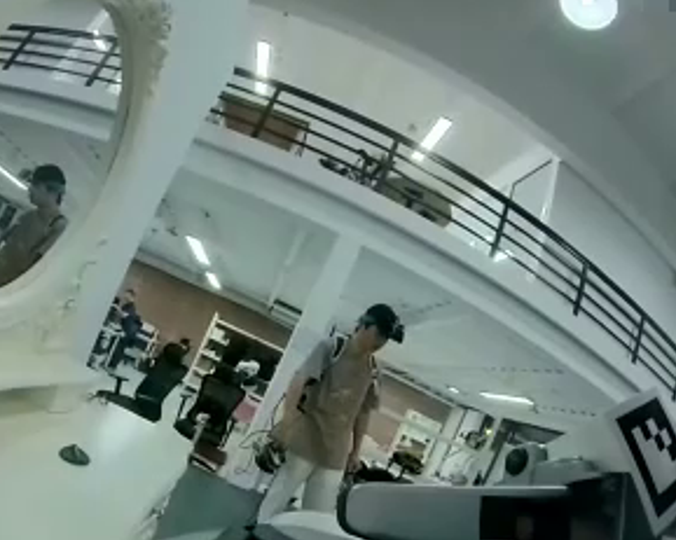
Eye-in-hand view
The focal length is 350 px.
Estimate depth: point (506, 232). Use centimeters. 399.3
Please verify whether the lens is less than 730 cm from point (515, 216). yep
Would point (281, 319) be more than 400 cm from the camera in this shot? yep
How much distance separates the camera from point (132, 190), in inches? 32.3
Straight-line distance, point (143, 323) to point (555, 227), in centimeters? 527.9
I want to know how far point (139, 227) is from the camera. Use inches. 39.4
